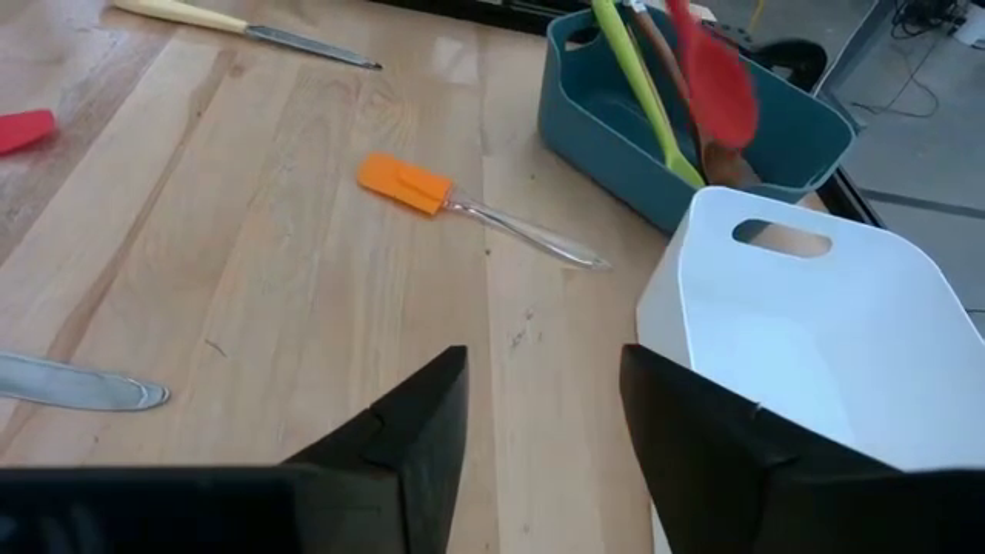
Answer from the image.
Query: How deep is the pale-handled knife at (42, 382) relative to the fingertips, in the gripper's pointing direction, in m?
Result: 0.080 m
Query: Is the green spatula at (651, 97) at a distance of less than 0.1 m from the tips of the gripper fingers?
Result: no
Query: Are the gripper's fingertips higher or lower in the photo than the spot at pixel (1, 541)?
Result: higher
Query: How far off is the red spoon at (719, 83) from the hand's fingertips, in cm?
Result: 34.3 cm
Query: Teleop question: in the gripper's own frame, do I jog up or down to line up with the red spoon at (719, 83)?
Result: up
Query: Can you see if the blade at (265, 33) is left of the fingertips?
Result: yes
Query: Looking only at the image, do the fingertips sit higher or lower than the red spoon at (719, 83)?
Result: lower
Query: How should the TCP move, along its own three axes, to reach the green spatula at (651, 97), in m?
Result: 0.100 m right, then 0.053 m up, then 0.282 m forward
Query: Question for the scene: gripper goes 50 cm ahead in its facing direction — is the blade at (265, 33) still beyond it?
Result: no
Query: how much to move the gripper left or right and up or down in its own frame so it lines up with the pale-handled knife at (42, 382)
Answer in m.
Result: 0.199 m left, then 0.056 m down
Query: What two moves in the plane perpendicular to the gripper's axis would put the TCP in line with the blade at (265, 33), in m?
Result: 0.194 m left, then 0.101 m up
